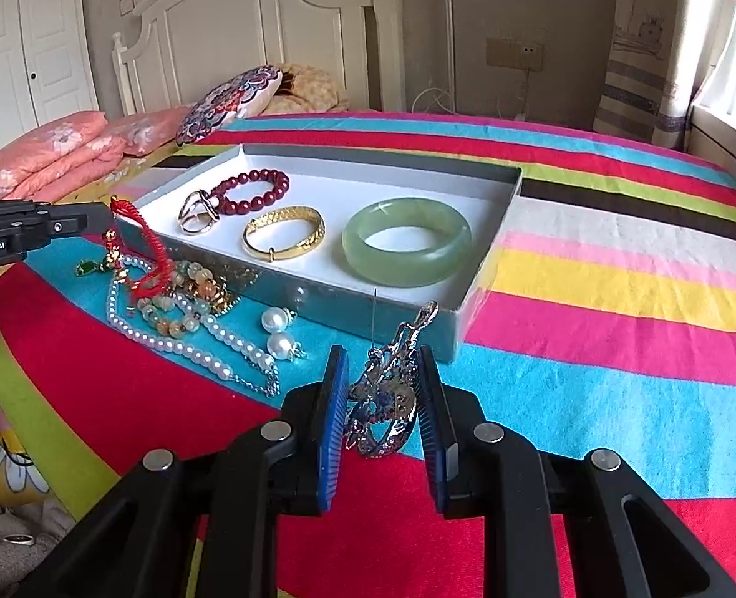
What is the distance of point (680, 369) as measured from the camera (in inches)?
5.75

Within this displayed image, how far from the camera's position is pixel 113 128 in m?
1.387

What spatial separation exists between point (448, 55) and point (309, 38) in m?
0.485

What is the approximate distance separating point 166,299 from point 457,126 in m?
0.423

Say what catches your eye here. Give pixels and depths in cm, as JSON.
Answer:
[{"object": "green pendant", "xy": [85, 267], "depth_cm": 27.0}, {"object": "silver ornament", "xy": [385, 395], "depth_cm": 12.3}]

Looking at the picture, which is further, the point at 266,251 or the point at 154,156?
the point at 154,156

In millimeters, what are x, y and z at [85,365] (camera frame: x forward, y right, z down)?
(187, -172, 45)

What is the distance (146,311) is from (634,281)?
0.999 ft

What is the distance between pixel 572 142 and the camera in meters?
0.410

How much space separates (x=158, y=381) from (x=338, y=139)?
1.233 ft

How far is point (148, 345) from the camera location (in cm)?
19.7

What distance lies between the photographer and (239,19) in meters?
1.101

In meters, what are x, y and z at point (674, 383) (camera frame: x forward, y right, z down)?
(0.141, 0.149, 0.045)

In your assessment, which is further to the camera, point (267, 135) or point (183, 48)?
point (183, 48)

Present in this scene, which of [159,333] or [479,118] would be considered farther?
[479,118]

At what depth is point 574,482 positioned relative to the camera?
6.6 cm

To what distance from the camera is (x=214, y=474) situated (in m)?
0.073

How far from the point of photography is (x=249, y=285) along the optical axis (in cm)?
21.2
